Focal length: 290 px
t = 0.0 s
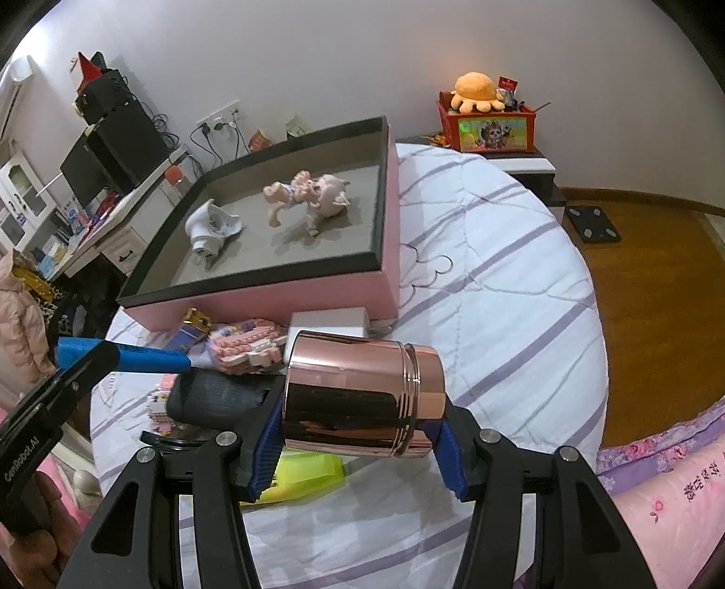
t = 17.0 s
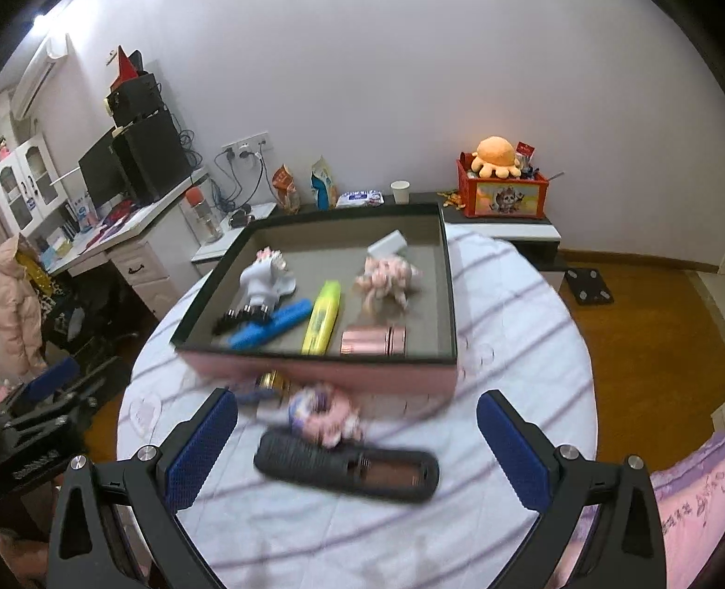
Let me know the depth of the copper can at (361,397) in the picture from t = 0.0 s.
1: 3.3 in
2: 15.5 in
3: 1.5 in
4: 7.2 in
1: 3.3 in
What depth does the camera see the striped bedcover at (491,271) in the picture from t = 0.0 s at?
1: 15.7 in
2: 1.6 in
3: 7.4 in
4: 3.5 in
3: 7.4 in
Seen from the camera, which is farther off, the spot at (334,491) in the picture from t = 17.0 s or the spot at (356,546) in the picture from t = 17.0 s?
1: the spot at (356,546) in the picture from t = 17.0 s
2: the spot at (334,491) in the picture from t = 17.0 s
2: the spot at (334,491) in the picture from t = 17.0 s
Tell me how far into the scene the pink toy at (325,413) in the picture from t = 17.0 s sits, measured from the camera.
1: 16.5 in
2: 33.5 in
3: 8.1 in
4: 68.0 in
3: 8.1 in
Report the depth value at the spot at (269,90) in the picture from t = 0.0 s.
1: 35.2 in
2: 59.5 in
1: 35.2 in
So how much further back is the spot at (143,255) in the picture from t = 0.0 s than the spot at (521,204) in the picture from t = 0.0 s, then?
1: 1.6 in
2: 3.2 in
1: 1.6 in
